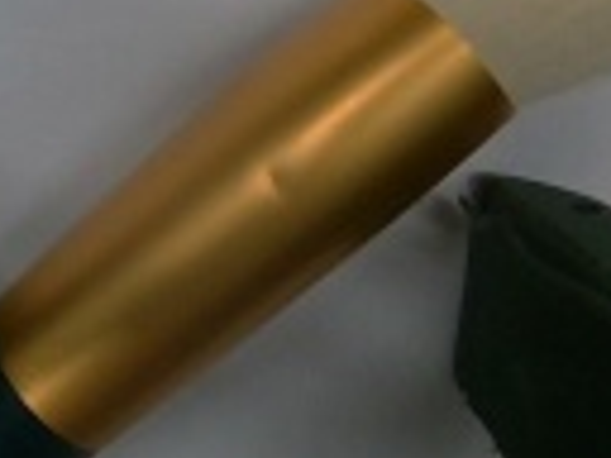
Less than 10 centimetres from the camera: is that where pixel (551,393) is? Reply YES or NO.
YES
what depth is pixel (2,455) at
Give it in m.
approx. 0.079 metres
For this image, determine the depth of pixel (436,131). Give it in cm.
approx. 7.6 centimetres
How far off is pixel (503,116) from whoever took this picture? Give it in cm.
approx. 7.9 centimetres
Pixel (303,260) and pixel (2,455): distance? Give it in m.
approx. 0.028 metres
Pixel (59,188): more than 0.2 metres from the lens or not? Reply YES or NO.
NO
